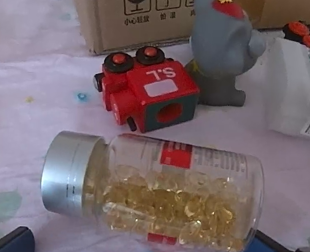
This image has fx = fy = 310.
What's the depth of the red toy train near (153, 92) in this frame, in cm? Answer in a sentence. The camera is separated from the red toy train near (153, 92) by 17.5 cm.
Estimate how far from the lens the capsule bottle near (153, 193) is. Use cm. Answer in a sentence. The capsule bottle near (153, 193) has a depth from the camera of 12.1 cm.
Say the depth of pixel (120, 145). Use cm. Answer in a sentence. In camera coordinates, pixel (120, 145) has a depth of 13.0 cm.
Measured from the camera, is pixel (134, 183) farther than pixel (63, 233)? No
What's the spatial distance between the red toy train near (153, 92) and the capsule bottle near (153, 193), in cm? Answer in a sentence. The segment joining the red toy train near (153, 92) and the capsule bottle near (153, 193) has a length of 7.0 cm.
